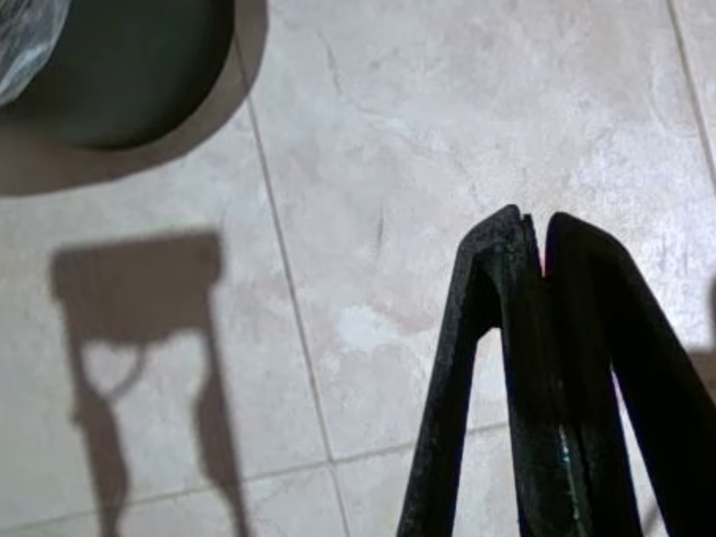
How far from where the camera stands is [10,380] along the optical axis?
81.7 cm

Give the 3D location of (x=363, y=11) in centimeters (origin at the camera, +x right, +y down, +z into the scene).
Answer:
(0.6, -18.0, 72.7)

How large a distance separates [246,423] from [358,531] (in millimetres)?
113

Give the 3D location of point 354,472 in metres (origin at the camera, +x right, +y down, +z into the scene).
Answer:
(-0.001, 0.145, 0.728)

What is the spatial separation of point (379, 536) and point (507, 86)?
0.326m

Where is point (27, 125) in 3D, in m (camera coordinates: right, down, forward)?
(-0.202, -0.088, 0.662)

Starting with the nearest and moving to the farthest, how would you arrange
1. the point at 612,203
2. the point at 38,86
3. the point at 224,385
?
the point at 38,86 < the point at 612,203 < the point at 224,385

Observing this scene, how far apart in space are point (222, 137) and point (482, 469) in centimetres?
30.4

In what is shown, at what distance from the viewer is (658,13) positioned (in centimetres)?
65.8

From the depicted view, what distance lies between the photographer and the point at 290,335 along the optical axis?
744 mm

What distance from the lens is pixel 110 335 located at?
79.0 centimetres

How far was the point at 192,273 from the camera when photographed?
0.769 meters

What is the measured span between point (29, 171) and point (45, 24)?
1.038 ft

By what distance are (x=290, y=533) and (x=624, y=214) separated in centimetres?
32.8

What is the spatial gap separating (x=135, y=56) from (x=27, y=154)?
20.1 cm

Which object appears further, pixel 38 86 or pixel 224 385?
pixel 224 385

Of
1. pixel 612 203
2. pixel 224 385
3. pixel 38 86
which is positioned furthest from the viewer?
pixel 224 385

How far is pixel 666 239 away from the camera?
2.156ft

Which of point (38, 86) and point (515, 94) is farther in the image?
point (515, 94)

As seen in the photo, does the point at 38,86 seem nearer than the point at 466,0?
Yes

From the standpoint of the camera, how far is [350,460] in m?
0.729

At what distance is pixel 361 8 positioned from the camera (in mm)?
727

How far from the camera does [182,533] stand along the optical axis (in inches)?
30.29
